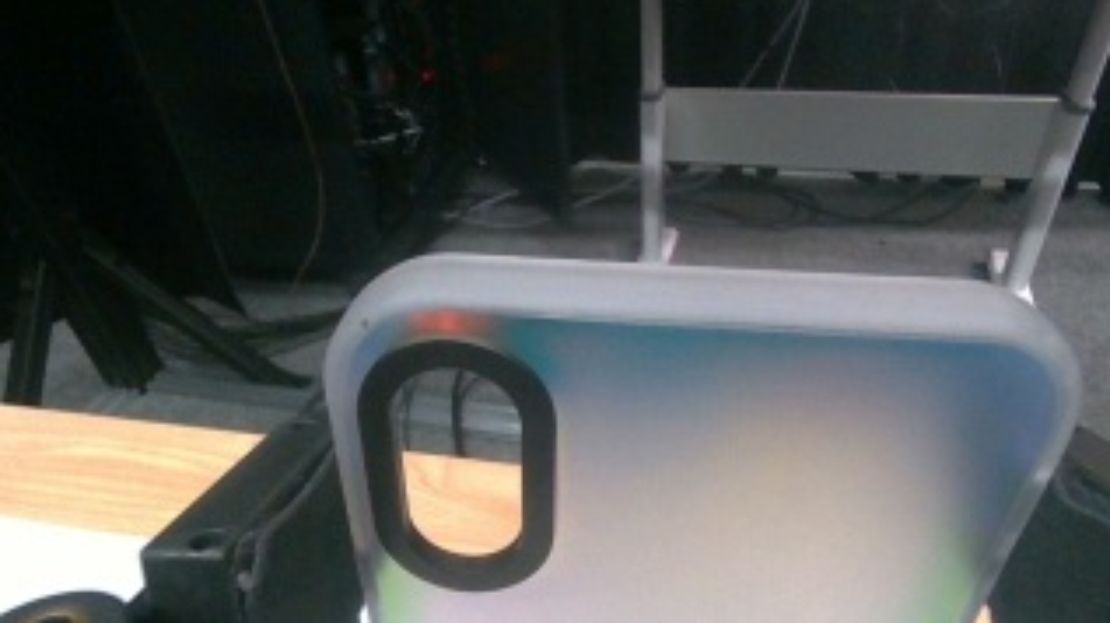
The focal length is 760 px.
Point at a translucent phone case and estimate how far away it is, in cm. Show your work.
Position in the image: (709, 565)
Endpoints: (355, 540), (1013, 540)
Apparent size = 1013 - 355 = 658 px
Physical size ≈ 6.5 cm
Distance from the camera = focal length × physical size / apparent size = 760 × 6.5 / 658 = 7.5 cm
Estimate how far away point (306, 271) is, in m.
1.562
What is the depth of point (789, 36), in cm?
155.4
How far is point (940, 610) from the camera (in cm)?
7.9
